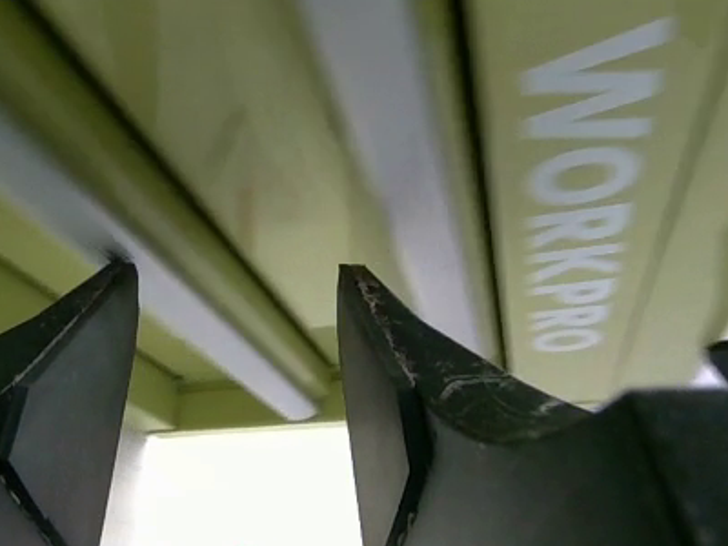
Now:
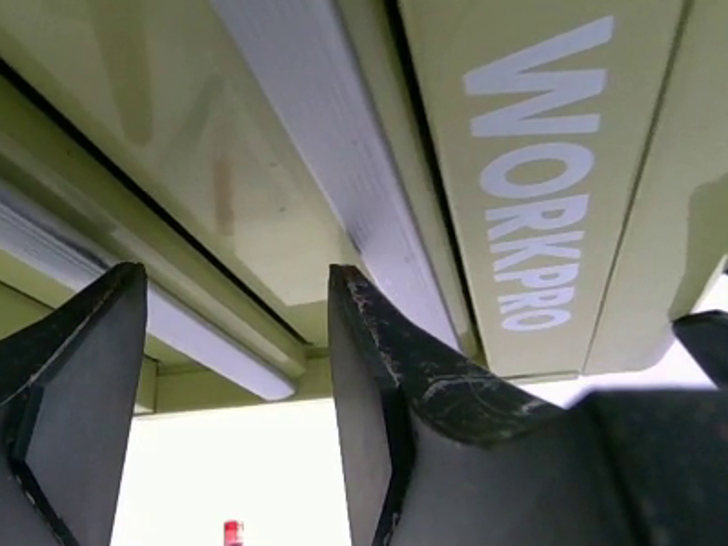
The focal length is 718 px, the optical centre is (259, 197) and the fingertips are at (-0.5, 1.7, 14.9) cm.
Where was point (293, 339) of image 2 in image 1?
[319, 360]
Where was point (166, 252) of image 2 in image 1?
[206, 260]
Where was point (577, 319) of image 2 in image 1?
[608, 341]
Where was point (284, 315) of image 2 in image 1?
[312, 336]
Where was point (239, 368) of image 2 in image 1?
[266, 384]
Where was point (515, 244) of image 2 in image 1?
[554, 255]
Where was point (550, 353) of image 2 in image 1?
[578, 377]
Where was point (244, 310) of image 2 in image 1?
[276, 327]
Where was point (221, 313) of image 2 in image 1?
[253, 326]
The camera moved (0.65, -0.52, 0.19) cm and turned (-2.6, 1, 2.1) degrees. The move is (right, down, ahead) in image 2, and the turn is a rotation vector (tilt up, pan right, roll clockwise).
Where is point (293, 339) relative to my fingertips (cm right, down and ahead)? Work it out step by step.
In image 1: (319, 360)
Lens distortion: small
With the camera's turn undone = (319, 360) rotated by (2.6, -1, -2.1) degrees = (311, 324)
Disparity in x = 311 - 293 = 18 px
Pixels from centre = 311 - 259 = 52 px
Depth = (focal length · move right - pixels from centre · move ahead) / disparity = (718 · 0.65 - 52 · 0.19) / 18 = (466.7 - 9.88) / 18 = 456.82 / 18 = 25.4 cm
Right of the camera = (x - centre x) · depth / focal length = (293 - 259) · 25.4 / 718 = 1.2 cm
Down from the camera = (y - centre y) · depth / focal length = (339 - 197) · 25.4 / 718 = 5.0 cm
From the fingertips = (right, down, depth) - fingertips = (1.2, 5.0, 25.4) - (-0.5, 1.7, 14.9) = (1.7, 3.3, 10.5) cm
Between the fingers? no
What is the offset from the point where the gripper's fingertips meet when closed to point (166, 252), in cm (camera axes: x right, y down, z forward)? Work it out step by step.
In image 1: (206, 260)
Lens distortion: small
With the camera's turn undone = (206, 260) rotated by (2.6, -1, -2.1) degrees = (195, 229)
Disparity in x = 195 - 166 = 29 px
Pixels from centre = 195 - 259 = -64 px
Depth = (focal length · move right - pixels from centre · move ahead) / disparity = (718 · 0.65 - (-64) · 0.19) / 29 = (466.7 - (-12.16)) / 29 = 478.86 / 29 = 16.5 cm
Right of the camera = (x - centre x) · depth / focal length = (166 - 259) · 16.5 / 718 = -2.1 cm
Down from the camera = (y - centre y) · depth / focal length = (252 - 197) · 16.5 / 718 = 1.3 cm
From the fingertips = (right, down, depth) - fingertips = (-2.1, 1.3, 16.5) - (-0.5, 1.7, 14.9) = (-1.6, -0.4, 1.6) cm
Between the fingers? maybe
